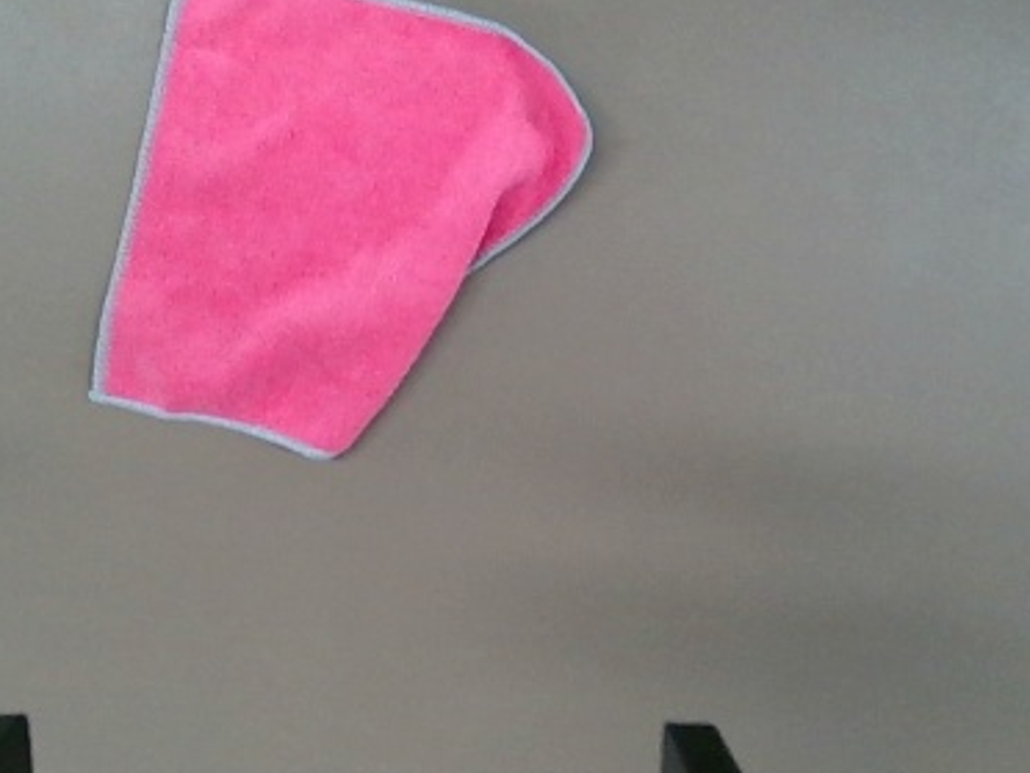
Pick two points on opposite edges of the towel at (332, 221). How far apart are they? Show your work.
True size ≈ 18.6 cm
Edges: (137, 174), (489, 259)
Size in pixels = sqrt((489 - 137)^2 + (259 - 174)^2) = 362 px
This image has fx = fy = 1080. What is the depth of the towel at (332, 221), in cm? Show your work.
Depth = focal length * true size / size in pixels = 1080 * 18.6 / 362 = 55.5 cm
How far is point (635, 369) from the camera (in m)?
0.560
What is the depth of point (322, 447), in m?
0.567
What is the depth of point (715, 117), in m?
0.547
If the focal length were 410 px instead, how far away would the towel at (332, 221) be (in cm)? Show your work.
Depth = focal length * true size / size in pixels = 410 * 18.6 / 362 = 21.1 cm
